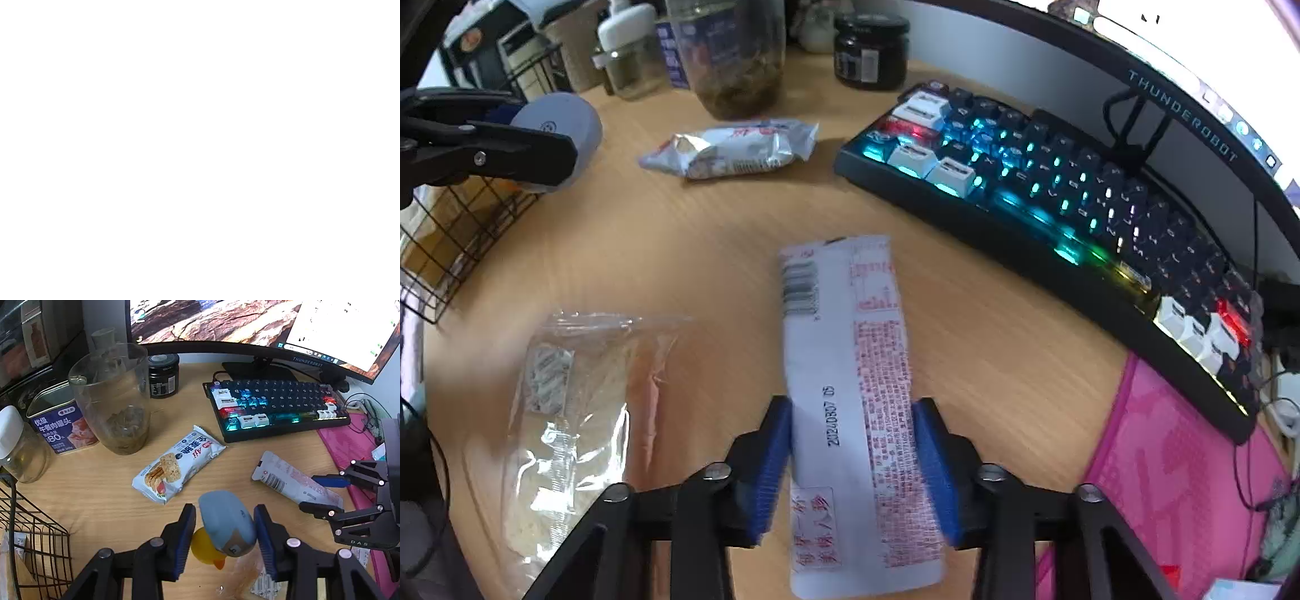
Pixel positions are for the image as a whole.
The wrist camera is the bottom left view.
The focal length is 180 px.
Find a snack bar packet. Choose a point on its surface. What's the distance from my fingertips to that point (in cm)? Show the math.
Where the fingertips would meet: at (222, 504), depth ≈ 13.1 cm
Snack bar packet: at (178, 463), depth ≈ 19.1 cm
Forward = object depth − fingertip depth = 19.1 − 13.1 = 6.0 cm
Right of the fingertips ≈ -4.8 cm
Down from the fingertips ≈ -2.8 cm
Straight-line distance = √(forward² + right² + down²) = √(6.0² + (-4.8)² + (-2.8)²) = 8.2 cm
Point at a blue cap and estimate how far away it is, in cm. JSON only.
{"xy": [228, 519], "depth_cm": 9.8}
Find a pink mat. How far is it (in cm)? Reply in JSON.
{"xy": [351, 440], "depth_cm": 32.3}
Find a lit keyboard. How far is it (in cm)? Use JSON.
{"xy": [278, 408], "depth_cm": 28.1}
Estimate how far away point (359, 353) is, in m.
0.24
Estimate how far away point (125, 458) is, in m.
0.21
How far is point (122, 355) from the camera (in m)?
0.16
